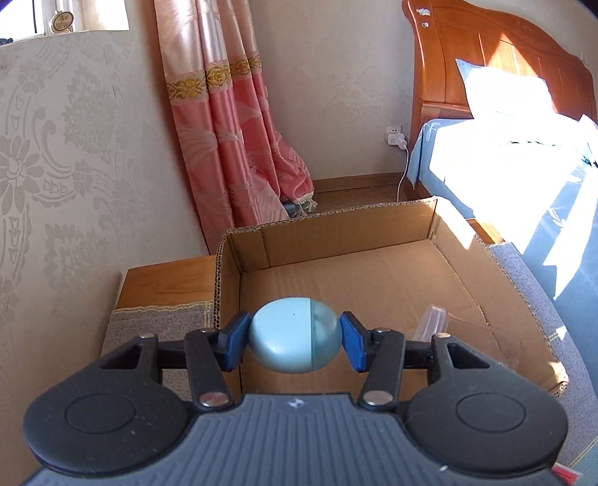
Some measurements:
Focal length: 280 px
is the spot at column 521, row 287 behind the spot at column 295, row 333 depth-wise
=> yes
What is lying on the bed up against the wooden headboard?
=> A pillow
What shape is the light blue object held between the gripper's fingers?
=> Rounded oval, like an egg
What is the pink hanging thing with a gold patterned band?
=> A curtain
Does the box at column 422, row 224 appear deeper in the image than the spot at column 349, row 15?
=> no
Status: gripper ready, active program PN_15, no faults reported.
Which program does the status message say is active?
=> PN_15
